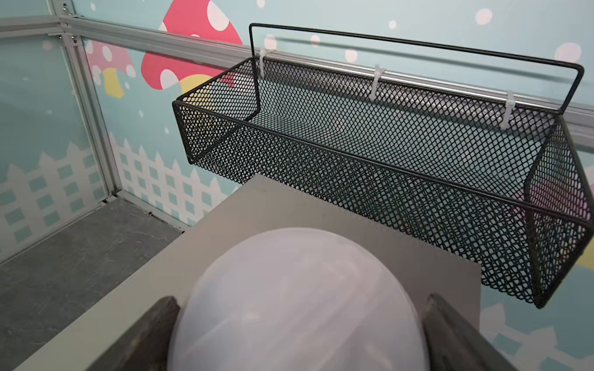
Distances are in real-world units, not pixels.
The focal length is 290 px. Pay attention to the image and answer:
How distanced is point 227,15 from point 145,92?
0.297m

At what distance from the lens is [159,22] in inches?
20.58

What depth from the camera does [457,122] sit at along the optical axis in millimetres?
327

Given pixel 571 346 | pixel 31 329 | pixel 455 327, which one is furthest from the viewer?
pixel 31 329

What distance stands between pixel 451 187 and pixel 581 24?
0.740ft

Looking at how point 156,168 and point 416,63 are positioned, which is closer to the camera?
point 416,63

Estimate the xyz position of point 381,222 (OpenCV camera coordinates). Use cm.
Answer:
(7.4, 2.8, 26.0)

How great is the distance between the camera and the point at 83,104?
0.724 meters

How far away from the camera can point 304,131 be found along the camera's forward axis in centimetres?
44.9

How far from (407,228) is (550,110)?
0.601ft

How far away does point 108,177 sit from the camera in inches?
33.34

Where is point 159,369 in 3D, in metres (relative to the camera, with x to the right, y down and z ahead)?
(-0.038, 0.047, 0.089)

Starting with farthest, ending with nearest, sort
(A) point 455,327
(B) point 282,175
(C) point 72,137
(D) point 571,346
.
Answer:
(C) point 72,137
(D) point 571,346
(B) point 282,175
(A) point 455,327

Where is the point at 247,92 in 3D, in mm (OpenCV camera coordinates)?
(-72, -128, 414)

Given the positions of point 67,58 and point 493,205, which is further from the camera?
point 67,58

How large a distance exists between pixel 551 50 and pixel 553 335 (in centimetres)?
35.6

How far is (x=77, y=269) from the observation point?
63.8 cm

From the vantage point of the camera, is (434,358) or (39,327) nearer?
(434,358)

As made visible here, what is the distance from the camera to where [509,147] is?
309mm

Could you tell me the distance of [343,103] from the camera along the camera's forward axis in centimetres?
38.1

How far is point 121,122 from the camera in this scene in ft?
2.401

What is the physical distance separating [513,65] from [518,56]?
0.052 m

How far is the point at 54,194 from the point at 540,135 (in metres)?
0.975
